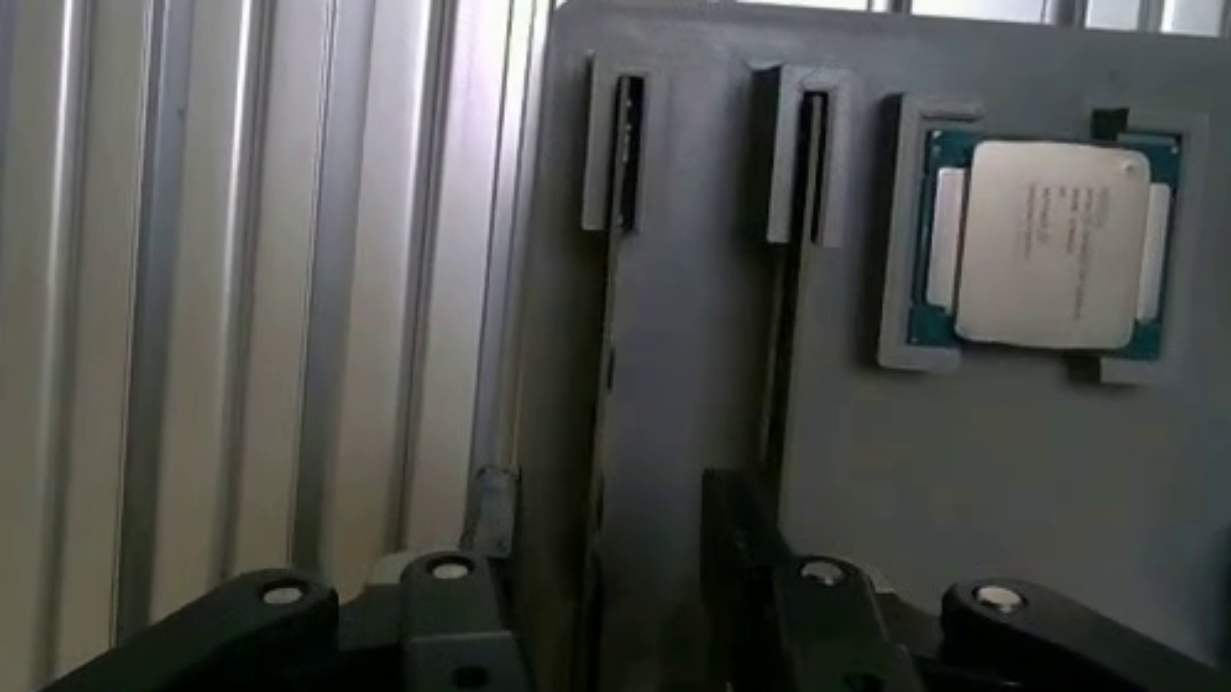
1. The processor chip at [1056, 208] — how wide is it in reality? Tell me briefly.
For the processor chip at [1056, 208], the width is 0.037 m.
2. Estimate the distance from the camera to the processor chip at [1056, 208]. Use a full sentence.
Looking through the camera, the processor chip at [1056, 208] is about 0.198 m away.
